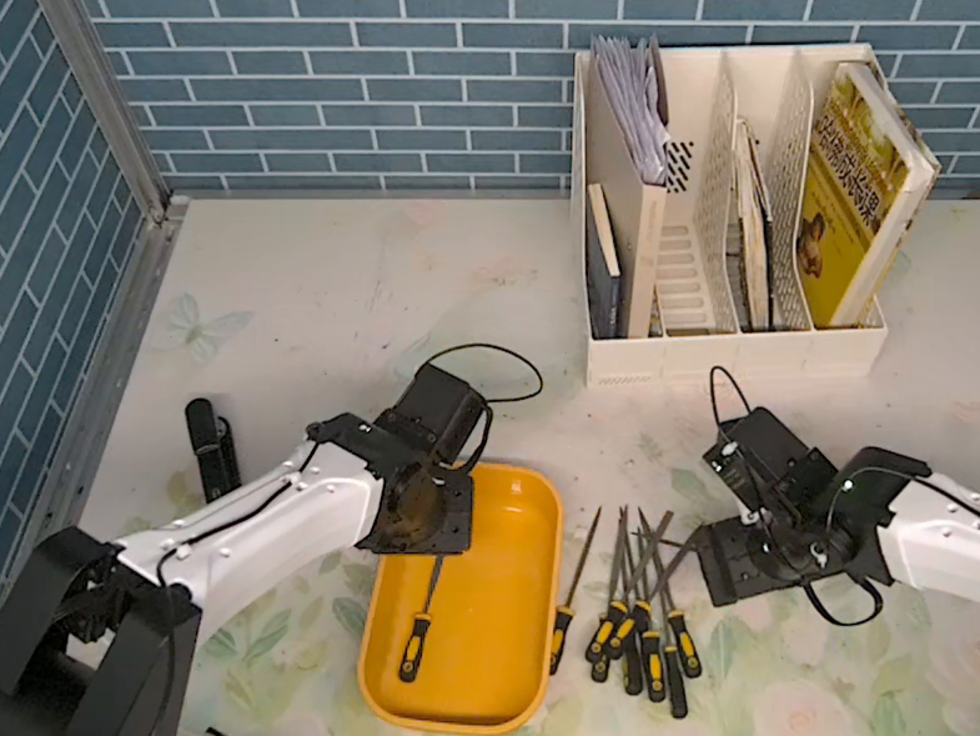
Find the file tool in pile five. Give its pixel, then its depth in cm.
(673, 674), 83.7 cm
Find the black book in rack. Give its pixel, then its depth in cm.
(608, 294), 93.3 cm
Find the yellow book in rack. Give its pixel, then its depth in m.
(870, 176), 0.941 m
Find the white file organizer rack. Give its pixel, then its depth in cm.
(739, 223), 93.4 cm
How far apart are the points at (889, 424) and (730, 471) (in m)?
0.399
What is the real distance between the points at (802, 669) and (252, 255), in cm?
79.6
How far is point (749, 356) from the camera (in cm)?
102.0
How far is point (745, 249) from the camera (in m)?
0.963
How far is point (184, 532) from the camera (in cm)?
50.0
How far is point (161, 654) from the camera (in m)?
0.429
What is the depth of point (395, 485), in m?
0.636
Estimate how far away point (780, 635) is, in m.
0.871
